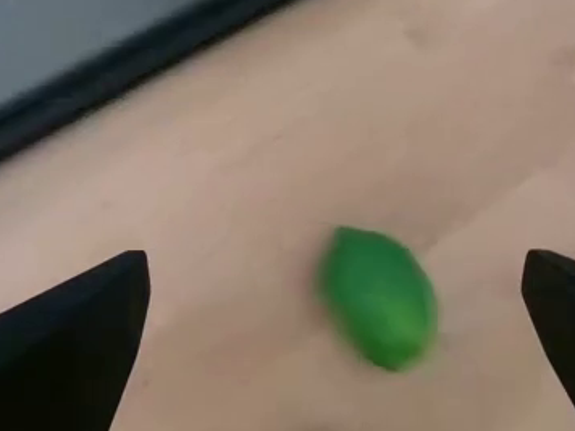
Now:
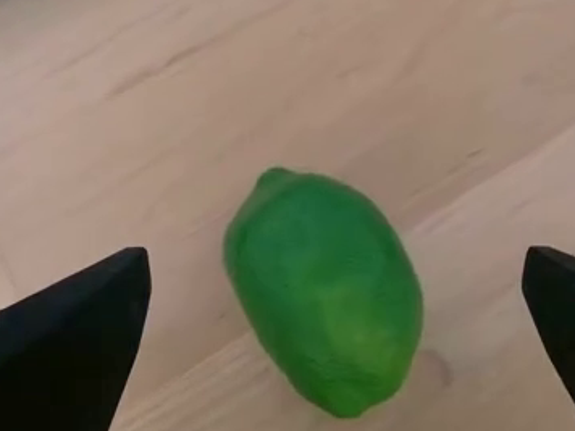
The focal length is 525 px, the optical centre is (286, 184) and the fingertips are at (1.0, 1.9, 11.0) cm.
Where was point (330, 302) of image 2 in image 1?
[388, 310]
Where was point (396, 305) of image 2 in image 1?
[421, 307]
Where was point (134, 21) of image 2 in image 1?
[228, 121]
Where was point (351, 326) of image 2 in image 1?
[401, 322]
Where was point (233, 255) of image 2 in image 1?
[327, 285]
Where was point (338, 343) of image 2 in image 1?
[394, 332]
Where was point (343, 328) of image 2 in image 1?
[396, 323]
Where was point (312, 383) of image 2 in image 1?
[379, 353]
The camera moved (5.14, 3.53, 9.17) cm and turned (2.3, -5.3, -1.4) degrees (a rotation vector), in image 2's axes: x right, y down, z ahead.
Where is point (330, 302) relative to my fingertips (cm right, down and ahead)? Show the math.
Same point in image 1: (388, 310)
Lens distortion: small
Without the rotation = (388, 310) rotated by (-2.3, 5.3, 1.4) degrees = (437, 339)
Shift in x = 437 - 330 = 107 px
Pixels from centre = 437 - 286 = 151 px
Depth = (focal length × move right - pixels from centre × move ahead) / shift = (525 × 5.14 - 151 × 9.17) / 107 = (2698.5 - 1384.67) / 107 = 1313.83 / 107 = 12.3 cm
Right of the camera = (x - centre x) × depth / focal length = (330 - 286) × 12.3 / 525 = 1.0 cm
Down from the camera = (y - centre y) × depth / focal length = (302 - 184) × 12.3 / 525 = 2.8 cm
From the fingertips = (right, down, depth) - fingertips = (1.0, 2.8, 12.3) - (1.0, 1.9, 11.0) = (0.0, 0.9, 1.3) cm
If I closed now, would that point be between the fingertips? maybe
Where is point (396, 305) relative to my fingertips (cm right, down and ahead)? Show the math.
Same point in image 1: (421, 307)
Lens distortion: small
Without the rotation = (421, 307) rotated by (-2.3, 5.3, 1.4) degrees = (472, 337)
Shift in x = 472 - 396 = 76 px
Pixels from centre = 472 - 286 = 186 px
Depth = (focal length × move right - pixels from centre × move ahead) / shift = (525 × 5.14 - 186 × 9.17) / 76 = (2698.5 - 1705.62) / 76 = 992.88 / 76 = 13.1 cm
Right of the camera = (x - centre x) × depth / focal length = (396 - 286) × 13.1 / 525 = 2.7 cm
Down from the camera = (y - centre y) × depth / focal length = (305 - 184) × 13.1 / 525 = 3.0 cm
From the fingertips = (right, down, depth) - fingertips = (2.7, 3.0, 13.1) - (1.0, 1.9, 11.0) = (1.7, 1.1, 2.1) cm
If I closed now, would that point be between the fingertips? no
